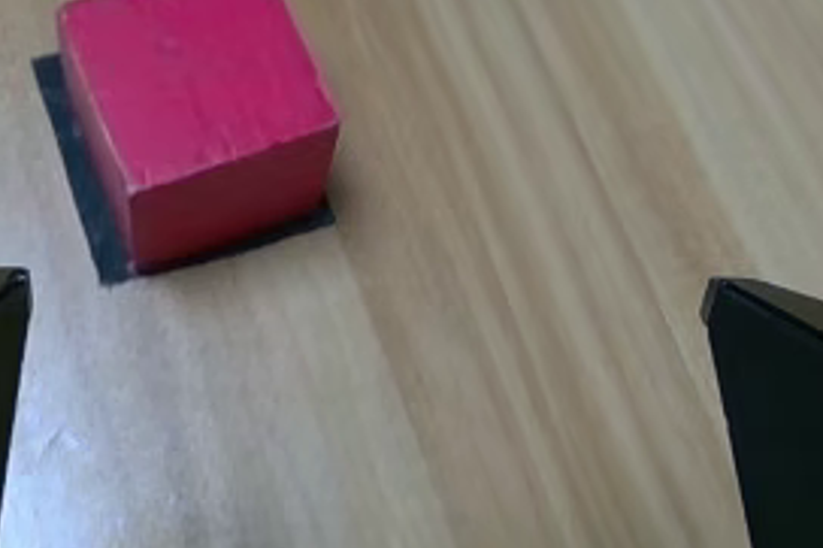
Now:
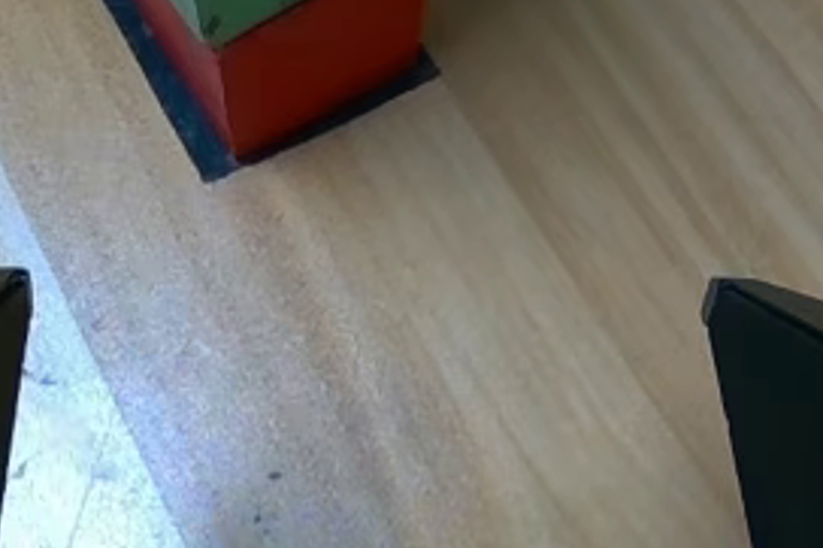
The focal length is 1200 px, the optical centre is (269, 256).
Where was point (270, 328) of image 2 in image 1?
[135, 433]
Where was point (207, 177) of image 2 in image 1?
[105, 280]
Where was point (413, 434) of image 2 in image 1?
out of view
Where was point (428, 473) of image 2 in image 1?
out of view
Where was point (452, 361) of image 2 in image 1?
[293, 494]
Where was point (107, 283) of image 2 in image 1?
out of view
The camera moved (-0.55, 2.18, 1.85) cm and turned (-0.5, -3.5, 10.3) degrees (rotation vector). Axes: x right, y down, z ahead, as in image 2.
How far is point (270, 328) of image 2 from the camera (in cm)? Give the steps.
Match in image 1: (135, 433)
Lens distortion: small
With the camera's turn undone = (135, 433) rotated by (0.5, 3.5, -10.3) degrees = (241, 436)
Parallax in y = 436 - 328 = 108 px
Pixels from centre = 436 - 256 = 180 px
Depth = (focal length * move down - pixels from centre * move ahead) / parallax = (1200 * 2.18 - 180 * 1.85) / 108 = (2616 - 333) / 108 = 2283 / 108 = 21.1 cm
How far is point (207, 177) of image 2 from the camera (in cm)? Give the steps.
Match in image 1: (105, 280)
Lens distortion: small
With the camera's turn undone = (105, 280) rotated by (0.5, 3.5, -10.3) degrees = (185, 292)
Parallax in y = 292 - 177 = 115 px
Pixels from centre = 292 - 256 = 36 px
Depth = (focal length * move down - pixels from centre * move ahead) / parallax = (1200 * 2.18 - 36 * 1.85) / 115 = (2616 - 66.6) / 115 = 2549.4 / 115 = 22.2 cm
